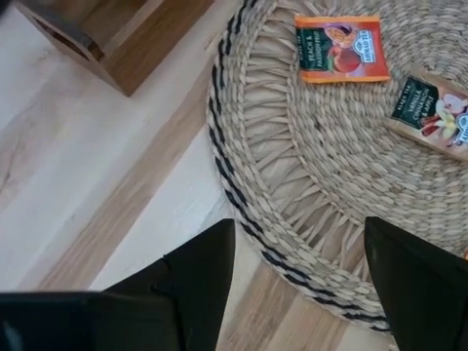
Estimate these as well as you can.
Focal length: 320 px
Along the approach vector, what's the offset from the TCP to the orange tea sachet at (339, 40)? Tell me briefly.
19.3 centimeters in the pointing direction.

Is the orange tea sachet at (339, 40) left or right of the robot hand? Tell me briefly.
For the orange tea sachet at (339, 40), it's right.

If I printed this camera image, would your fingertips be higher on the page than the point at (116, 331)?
Yes.

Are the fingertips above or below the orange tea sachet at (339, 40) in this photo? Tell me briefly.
The fingertips appear below the orange tea sachet at (339, 40) in the photo.

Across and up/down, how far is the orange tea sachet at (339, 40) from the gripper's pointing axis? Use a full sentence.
The gripper should go 4.6 centimeters to the right and 7.4 centimeters up.

